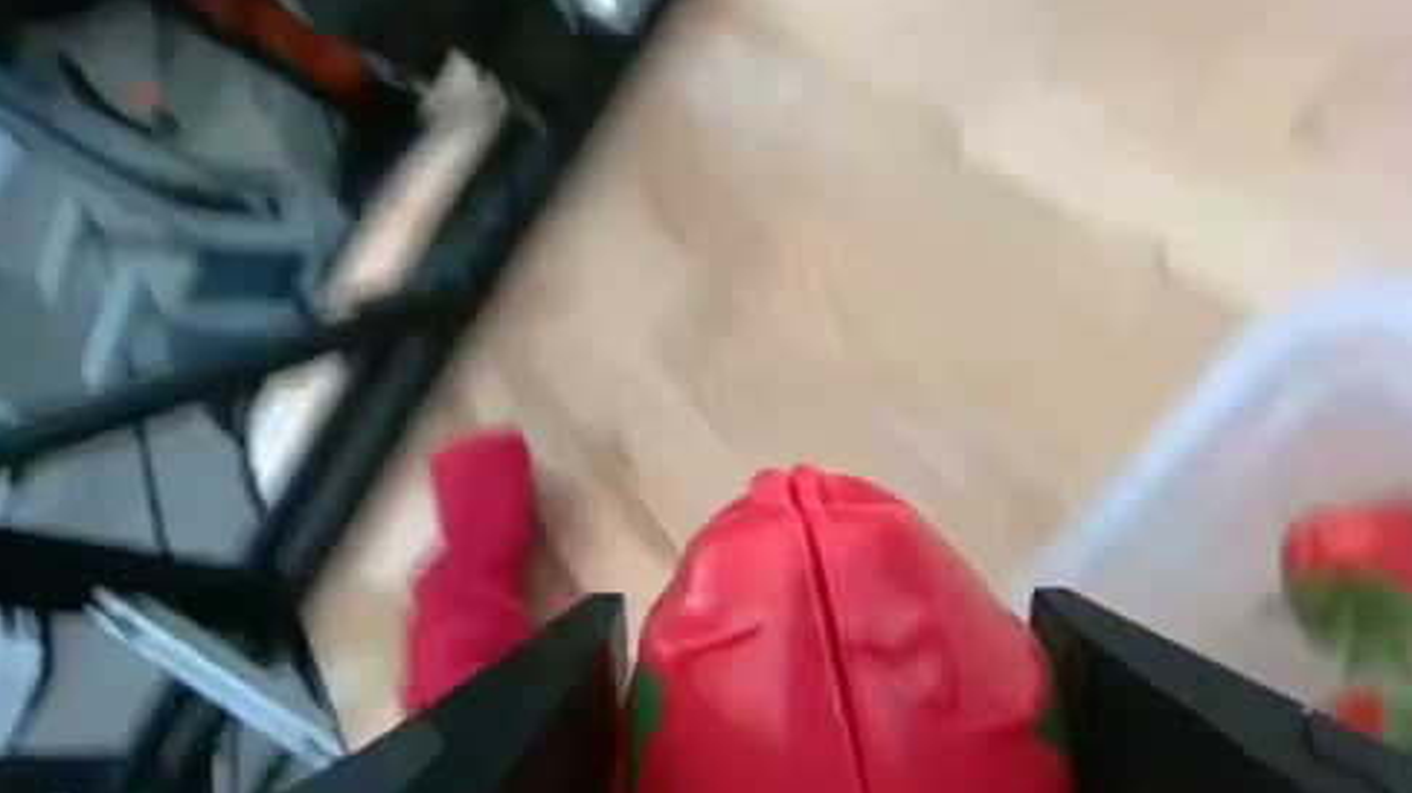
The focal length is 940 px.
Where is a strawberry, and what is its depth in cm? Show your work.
Pixel: (1361, 553)
Edges: (1364, 503), (1364, 678)
Apparent size = 678 - 503 = 175 px
Physical size ≈ 4.0 cm
Depth = focal length · physical size / apparent size = 940 · 4.0 / 175 = 21.5 cm
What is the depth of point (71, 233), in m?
1.998
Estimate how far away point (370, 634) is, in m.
0.524
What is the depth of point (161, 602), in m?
0.515
